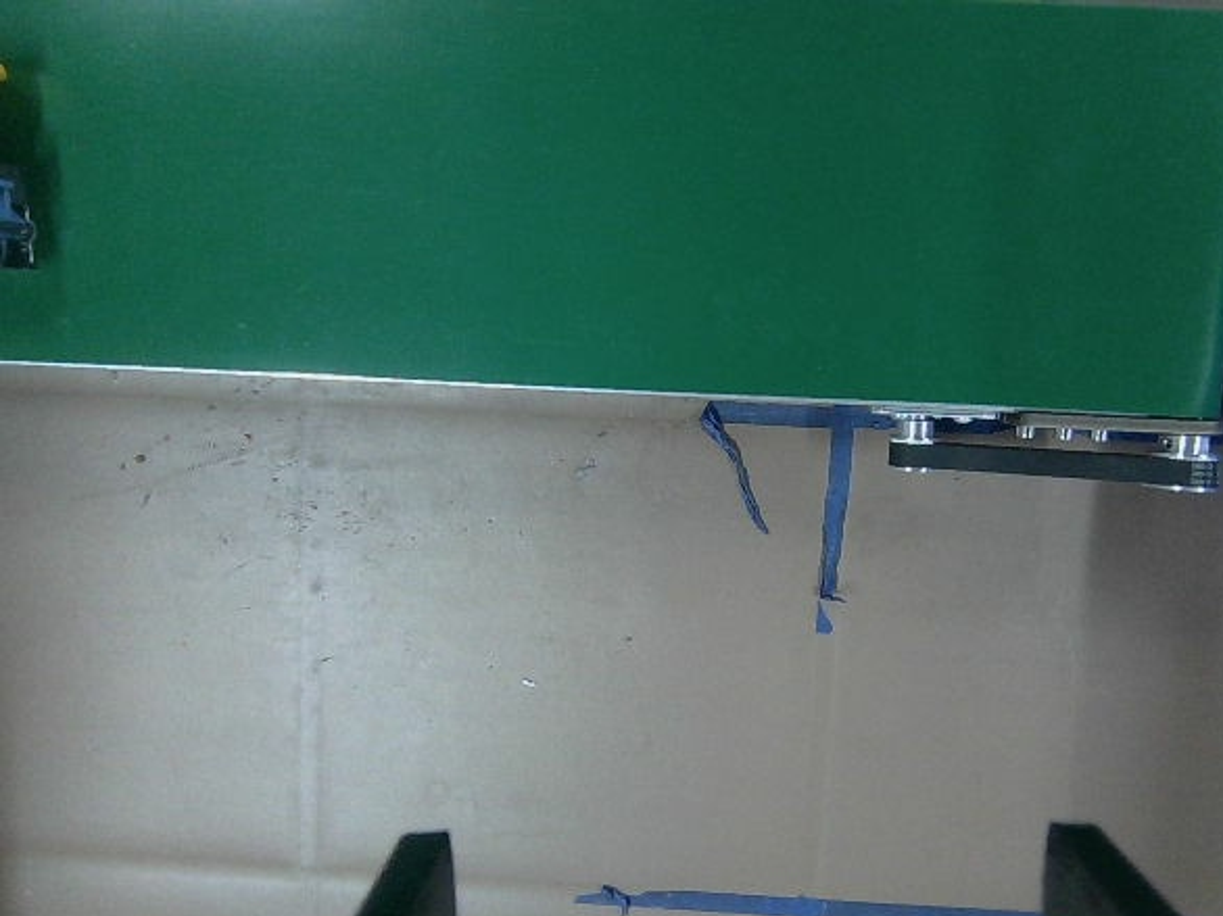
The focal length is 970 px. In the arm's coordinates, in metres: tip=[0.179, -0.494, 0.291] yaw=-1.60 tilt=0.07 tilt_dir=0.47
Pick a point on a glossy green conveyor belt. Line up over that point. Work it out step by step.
Glossy green conveyor belt: pixel (819, 199)
Going straight down, the gripper lands at: (720, 590)
Error right in the picture ≈ 0.040 m
Error up in the picture ≈ 0.160 m
Picture right, in the arm's axes = (cos(yaw), sin(yaw)) = (cos(-1.60), sin(-1.60)) = (-0.029, -1.000)
Picture up, in the arm's axes = (-sin(yaw), cos(yaw)) = (1.000, -0.029)
Move = error right × picture right + error up × picture up = 0.040 × (-0.029, -1.000) + 0.160 × (1.000, -0.029) = (0.159, -0.045) m
Goal = tip + move = (0.179, -0.494) + (0.159, -0.045) = (0.338, -0.539) m
Length of the move = √(0.159² + (-0.045)²) = 0.165 m
Lined up to begin with (within 0.02 m)? 0.165 ≥ 0.02, so no
